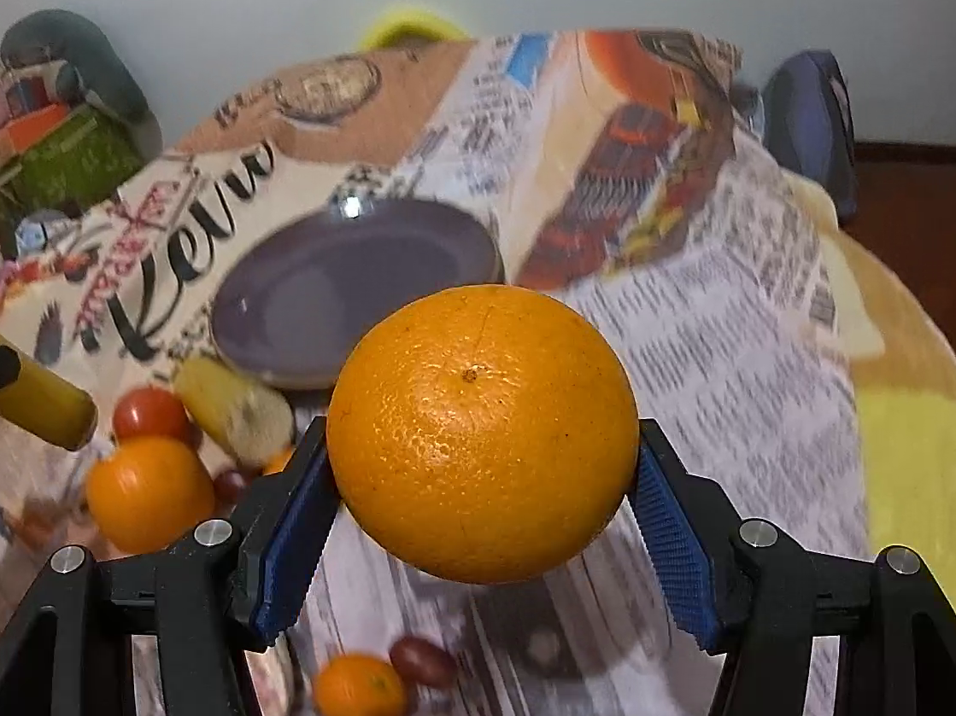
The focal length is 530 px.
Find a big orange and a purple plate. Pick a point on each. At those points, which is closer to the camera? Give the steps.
Big orange: pixel (484, 422), depth ≈ 8.6 cm
Purple plate: pixel (294, 306), depth ≈ 34.0 cm
Compare the depths: 8.6 < 34.0
Closer to the camera: big orange
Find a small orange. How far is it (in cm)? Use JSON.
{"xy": [360, 691], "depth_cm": 14.5}
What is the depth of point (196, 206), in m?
0.430
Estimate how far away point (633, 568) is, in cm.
18.9
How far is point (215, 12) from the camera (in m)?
1.204
